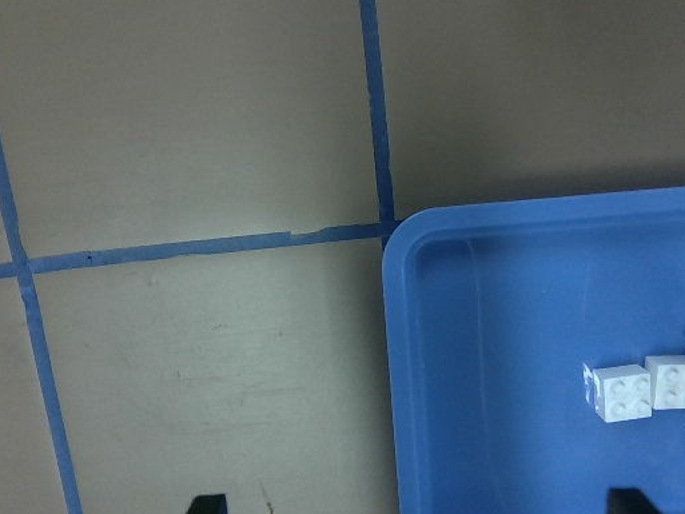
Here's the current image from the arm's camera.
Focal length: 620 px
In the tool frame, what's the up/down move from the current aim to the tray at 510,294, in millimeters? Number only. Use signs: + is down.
-20

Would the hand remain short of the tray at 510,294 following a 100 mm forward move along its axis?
yes

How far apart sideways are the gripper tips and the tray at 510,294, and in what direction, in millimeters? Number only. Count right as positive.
85

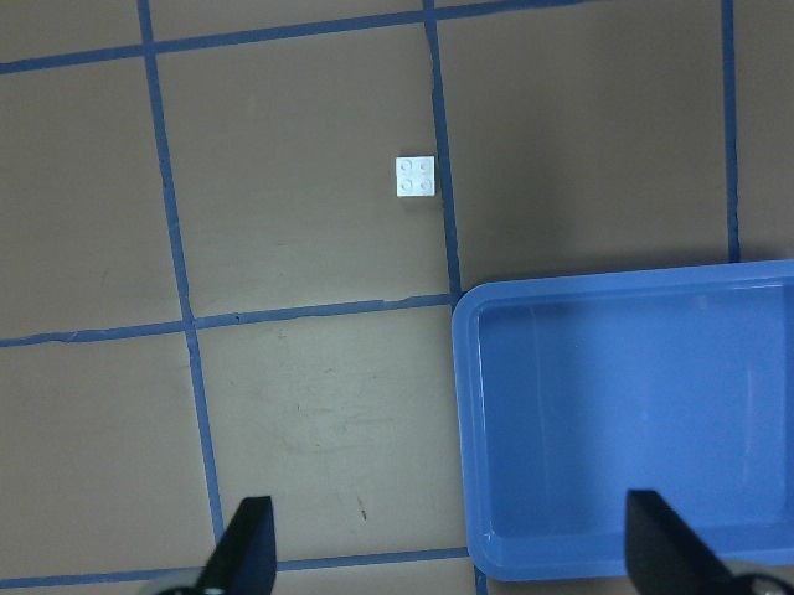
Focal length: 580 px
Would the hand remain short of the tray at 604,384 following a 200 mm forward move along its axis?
yes

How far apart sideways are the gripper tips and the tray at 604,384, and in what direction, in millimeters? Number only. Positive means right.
166

